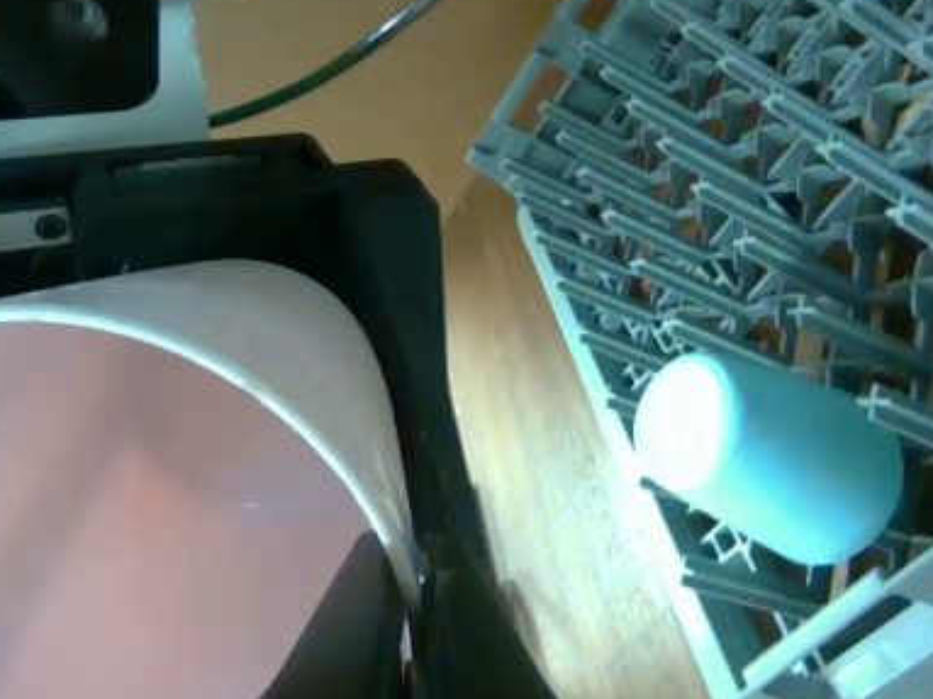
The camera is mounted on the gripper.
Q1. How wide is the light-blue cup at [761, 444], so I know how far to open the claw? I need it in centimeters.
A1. That'd be about 6.5 cm.

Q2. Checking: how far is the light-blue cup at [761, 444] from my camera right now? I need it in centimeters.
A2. Depth: 29.3 cm.

